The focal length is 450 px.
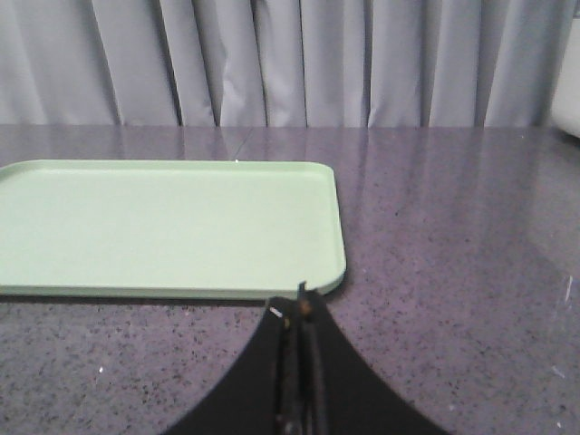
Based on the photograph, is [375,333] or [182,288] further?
[182,288]

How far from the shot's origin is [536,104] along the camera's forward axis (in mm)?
710

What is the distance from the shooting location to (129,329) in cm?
26.9

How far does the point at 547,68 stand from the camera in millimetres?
685

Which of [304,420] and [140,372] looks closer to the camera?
[304,420]

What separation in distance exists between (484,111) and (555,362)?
22.44 inches

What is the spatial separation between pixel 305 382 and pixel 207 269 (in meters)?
0.26

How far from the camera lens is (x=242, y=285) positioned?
305 mm

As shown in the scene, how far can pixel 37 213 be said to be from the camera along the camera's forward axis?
1.374 feet

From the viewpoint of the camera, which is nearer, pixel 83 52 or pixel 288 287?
pixel 288 287

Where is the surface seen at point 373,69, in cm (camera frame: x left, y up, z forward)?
(-13.6, 21.6, 70.3)

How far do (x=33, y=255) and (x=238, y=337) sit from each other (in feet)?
0.62

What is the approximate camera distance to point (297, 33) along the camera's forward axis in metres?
0.69

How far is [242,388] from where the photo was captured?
0.07 meters

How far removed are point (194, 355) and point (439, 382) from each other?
0.13 metres

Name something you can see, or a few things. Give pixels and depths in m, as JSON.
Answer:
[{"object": "light-green tray", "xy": [173, 227], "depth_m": 0.391}]

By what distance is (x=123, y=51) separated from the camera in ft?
2.38

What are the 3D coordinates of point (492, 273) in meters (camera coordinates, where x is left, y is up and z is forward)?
(-0.146, -0.047, 0.320)
